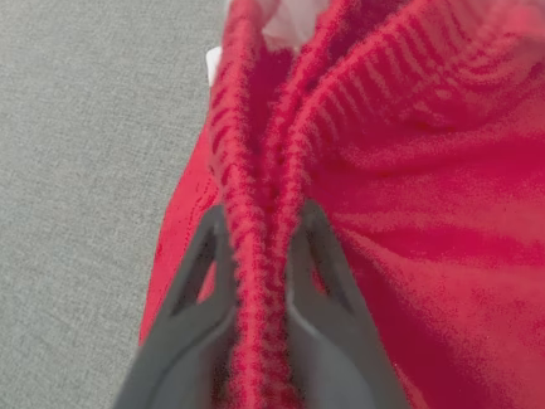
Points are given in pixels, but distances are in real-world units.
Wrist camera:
Q: The point at (105, 248) from the point at (105, 384), distance?
A: ~56mm
Q: Depth comparison between the point at (208, 300) and the point at (105, 248): which is farther?
A: the point at (105, 248)
Q: Of the point at (118, 84) and the point at (105, 384), which one is farther from the camera?
A: the point at (118, 84)
Q: Taking the point at (175, 339) as the reference, how far behind it is the point at (45, 63) in depth?
A: ~284mm
Q: Estimate the camera's range to the point at (18, 152).
A: ~337mm
